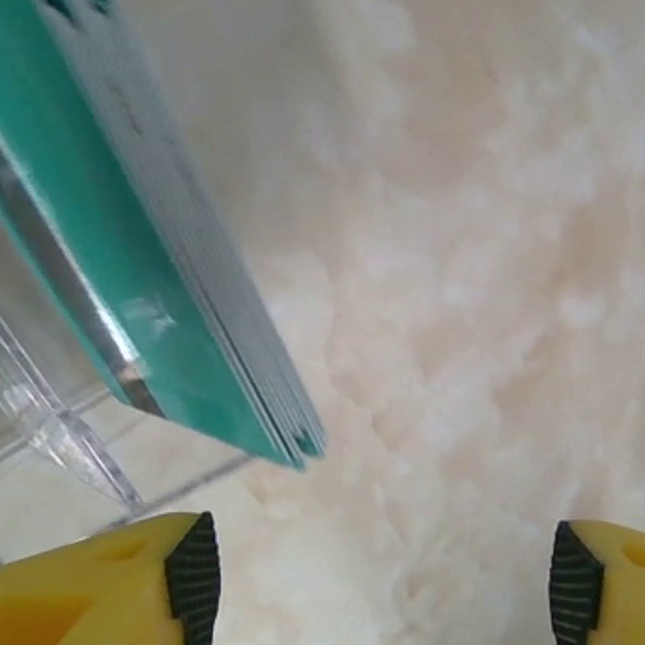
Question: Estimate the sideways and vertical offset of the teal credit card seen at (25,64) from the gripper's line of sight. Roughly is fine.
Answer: left 5 cm; up 5 cm

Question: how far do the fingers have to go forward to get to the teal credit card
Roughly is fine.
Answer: 3 cm

